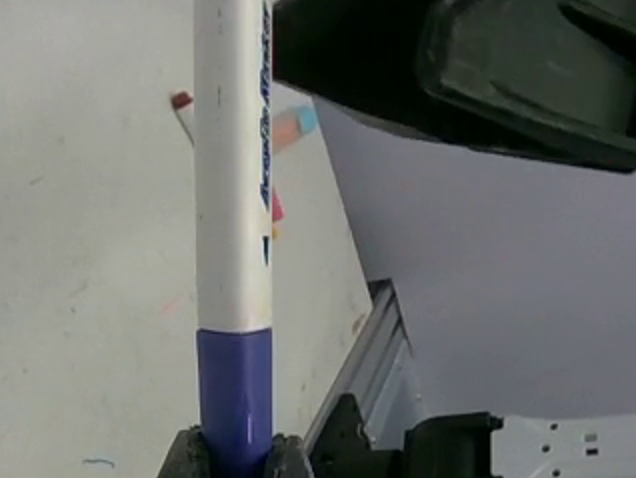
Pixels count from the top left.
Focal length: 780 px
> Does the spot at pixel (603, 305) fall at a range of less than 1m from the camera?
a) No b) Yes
b
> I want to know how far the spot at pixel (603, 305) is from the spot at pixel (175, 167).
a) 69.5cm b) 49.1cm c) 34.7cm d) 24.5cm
b
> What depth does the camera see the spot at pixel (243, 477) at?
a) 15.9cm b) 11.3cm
b
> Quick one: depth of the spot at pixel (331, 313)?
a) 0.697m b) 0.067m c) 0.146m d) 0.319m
a
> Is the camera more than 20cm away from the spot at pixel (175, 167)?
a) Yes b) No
a
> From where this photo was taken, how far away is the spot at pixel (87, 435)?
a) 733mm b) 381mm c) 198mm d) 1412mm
b
